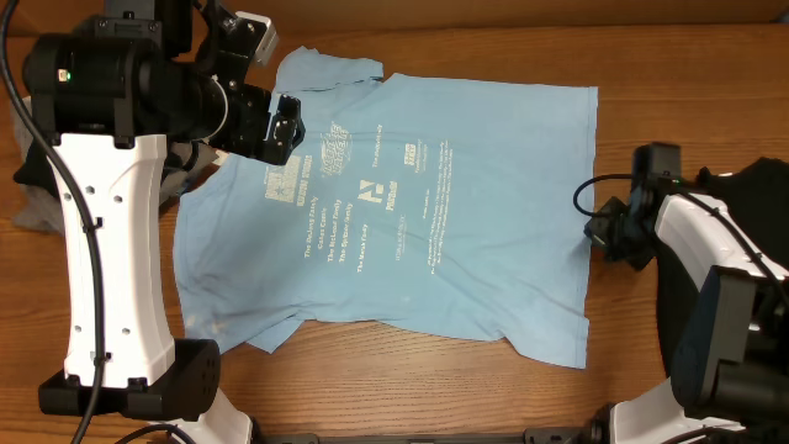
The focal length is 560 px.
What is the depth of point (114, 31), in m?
0.41
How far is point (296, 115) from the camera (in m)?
0.54
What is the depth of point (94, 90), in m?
0.36
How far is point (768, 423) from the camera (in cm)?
47.3
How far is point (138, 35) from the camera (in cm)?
41.2
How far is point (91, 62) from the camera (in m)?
0.35
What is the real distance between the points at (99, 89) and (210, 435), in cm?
37.1
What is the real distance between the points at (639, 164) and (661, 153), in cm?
3.4
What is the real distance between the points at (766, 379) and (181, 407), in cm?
46.6
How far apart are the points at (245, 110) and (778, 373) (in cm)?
51.0
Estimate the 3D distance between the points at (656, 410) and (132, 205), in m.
0.53
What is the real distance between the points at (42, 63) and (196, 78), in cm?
13.7
